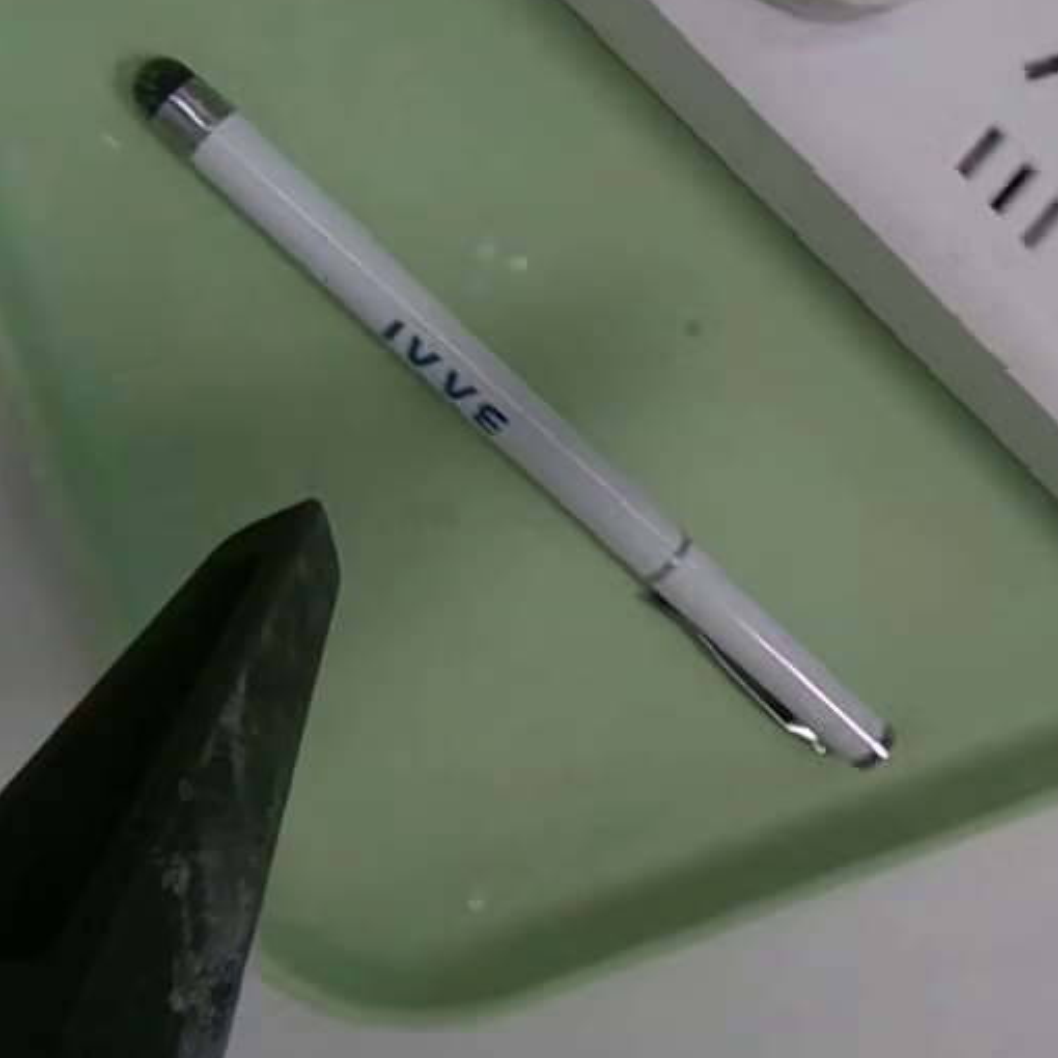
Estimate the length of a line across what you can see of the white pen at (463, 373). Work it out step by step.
Real size ~ 14.0 cm
Edges: (141, 67), (875, 764)
Size in pixels = sqrt((875 - 141)**2 + (764 - 67)**2) = 1012 px
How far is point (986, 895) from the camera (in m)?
0.232
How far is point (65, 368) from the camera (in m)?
0.173
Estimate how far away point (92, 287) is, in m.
0.172
